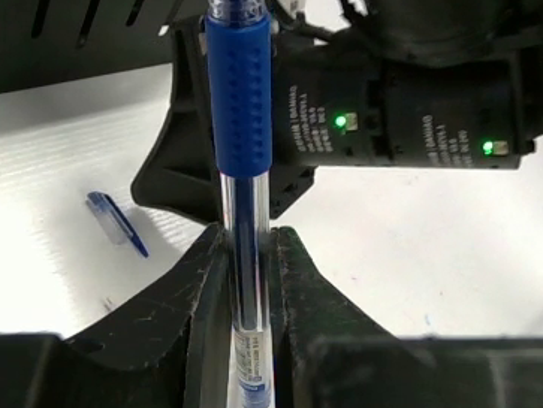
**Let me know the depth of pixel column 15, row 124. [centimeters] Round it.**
35 centimeters from the camera.

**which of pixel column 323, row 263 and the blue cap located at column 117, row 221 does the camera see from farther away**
It would be pixel column 323, row 263.

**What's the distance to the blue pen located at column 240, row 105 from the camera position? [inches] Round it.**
The camera is 4 inches from the blue pen located at column 240, row 105.

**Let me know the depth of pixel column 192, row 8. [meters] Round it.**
0.39 meters or so.

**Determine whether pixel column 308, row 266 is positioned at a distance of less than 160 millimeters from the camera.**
yes

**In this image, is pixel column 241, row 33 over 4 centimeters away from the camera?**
yes

